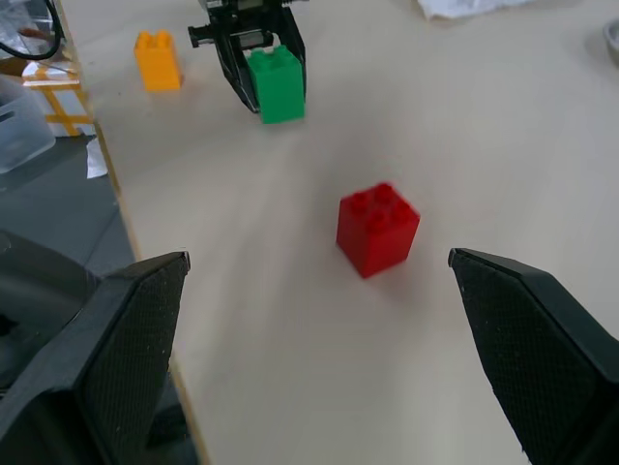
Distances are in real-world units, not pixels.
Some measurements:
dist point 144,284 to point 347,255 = 0.159 metres
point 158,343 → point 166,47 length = 0.319 metres
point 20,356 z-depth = 0.424 metres
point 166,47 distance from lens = 0.327 metres
